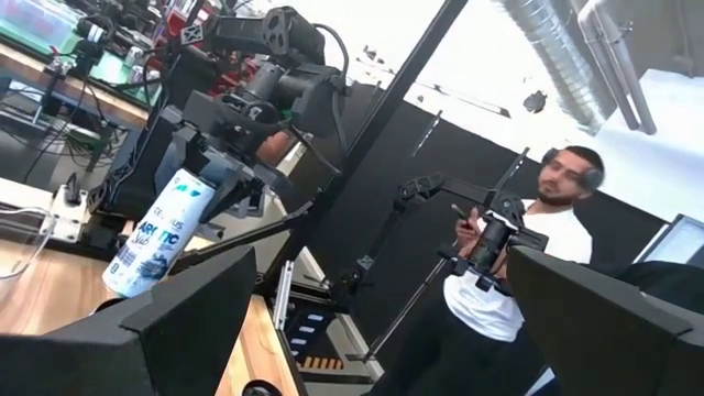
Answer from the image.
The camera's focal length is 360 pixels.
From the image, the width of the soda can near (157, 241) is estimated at 0.058 m.
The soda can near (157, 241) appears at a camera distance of 0.400 m.
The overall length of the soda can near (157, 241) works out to 0.162 m.
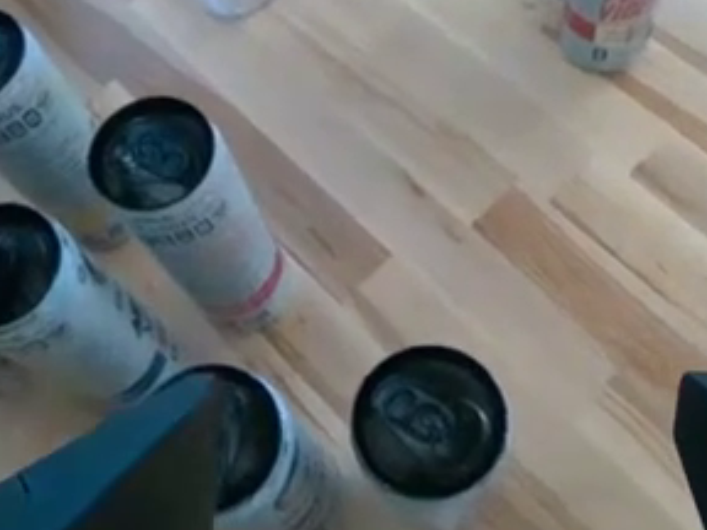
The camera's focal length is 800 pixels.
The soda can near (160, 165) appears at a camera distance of 0.329 m.
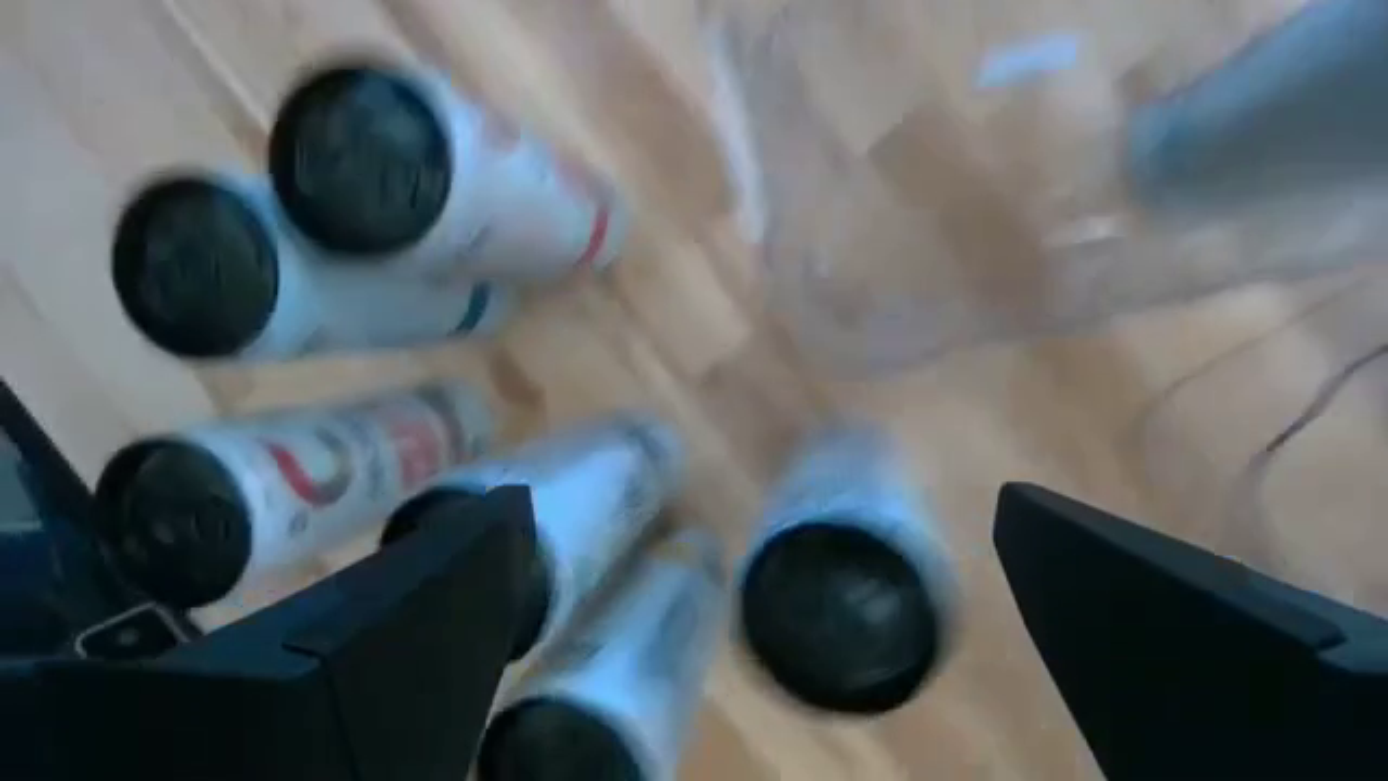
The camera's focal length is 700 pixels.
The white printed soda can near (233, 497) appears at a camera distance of 0.206 m.
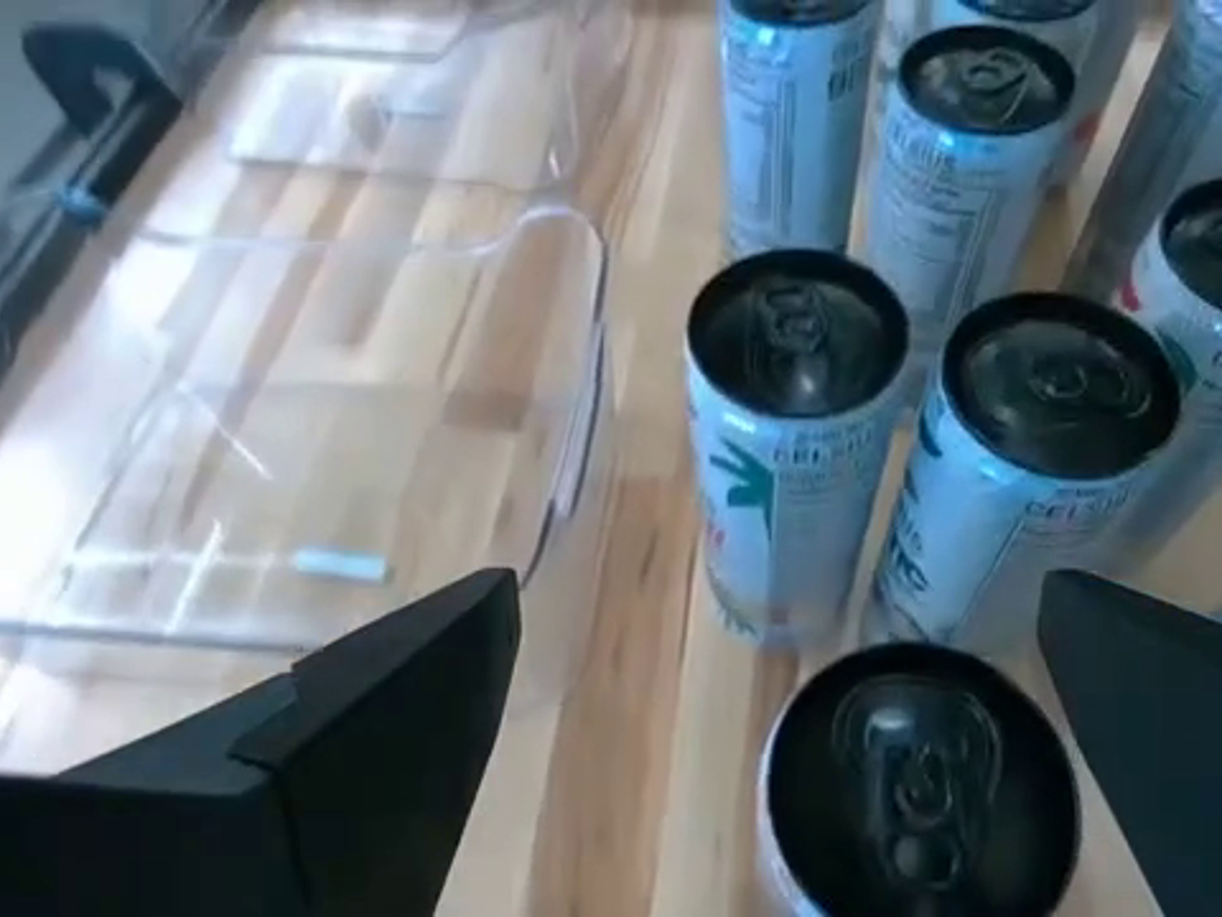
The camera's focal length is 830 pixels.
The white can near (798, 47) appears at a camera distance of 0.276 m.
